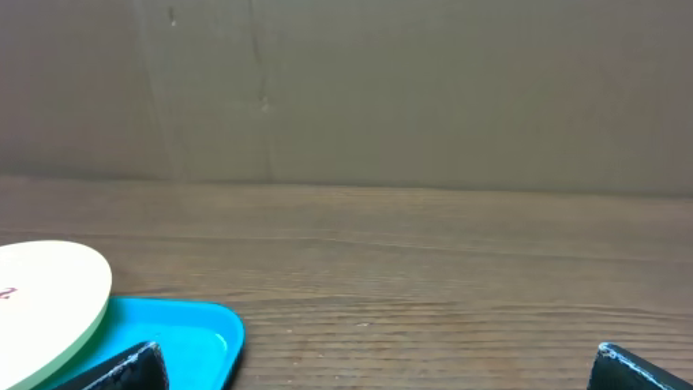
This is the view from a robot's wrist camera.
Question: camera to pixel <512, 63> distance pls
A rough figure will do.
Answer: About 52cm

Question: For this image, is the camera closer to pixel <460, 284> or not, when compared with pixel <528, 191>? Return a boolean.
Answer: True

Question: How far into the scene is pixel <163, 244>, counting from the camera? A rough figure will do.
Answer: About 50cm

